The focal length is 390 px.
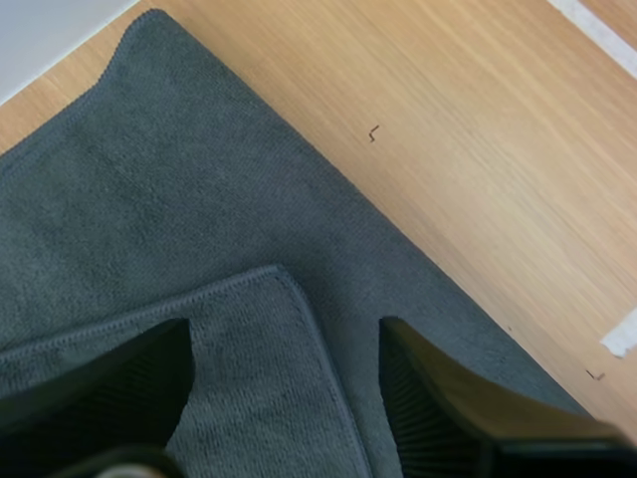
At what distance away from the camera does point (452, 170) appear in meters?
0.197

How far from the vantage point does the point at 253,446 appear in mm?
175

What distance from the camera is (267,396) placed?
0.179m

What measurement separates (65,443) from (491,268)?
0.583ft

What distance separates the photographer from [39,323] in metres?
0.186

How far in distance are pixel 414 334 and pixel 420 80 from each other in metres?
0.154

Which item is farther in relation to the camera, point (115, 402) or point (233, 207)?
point (233, 207)

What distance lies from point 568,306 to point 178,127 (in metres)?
0.214

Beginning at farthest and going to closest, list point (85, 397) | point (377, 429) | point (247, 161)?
point (247, 161) > point (377, 429) > point (85, 397)

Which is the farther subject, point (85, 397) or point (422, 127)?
point (422, 127)

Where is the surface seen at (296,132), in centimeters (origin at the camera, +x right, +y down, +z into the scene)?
(-1.5, -5.3, 19.8)

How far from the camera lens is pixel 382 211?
0.640 ft

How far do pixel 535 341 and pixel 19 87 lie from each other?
0.300 meters

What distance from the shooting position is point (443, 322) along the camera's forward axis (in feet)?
0.602

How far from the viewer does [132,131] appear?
20.1cm

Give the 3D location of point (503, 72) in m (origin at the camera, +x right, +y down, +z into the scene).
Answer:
(0.095, -0.087, 0.204)

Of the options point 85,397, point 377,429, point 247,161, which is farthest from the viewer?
point 247,161

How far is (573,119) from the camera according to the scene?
0.199m

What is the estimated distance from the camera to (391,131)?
0.201 metres

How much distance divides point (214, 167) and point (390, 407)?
0.145m

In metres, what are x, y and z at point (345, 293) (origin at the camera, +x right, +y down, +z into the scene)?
(0.010, 0.027, 0.187)

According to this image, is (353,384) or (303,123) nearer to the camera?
(353,384)

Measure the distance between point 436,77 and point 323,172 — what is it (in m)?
0.080
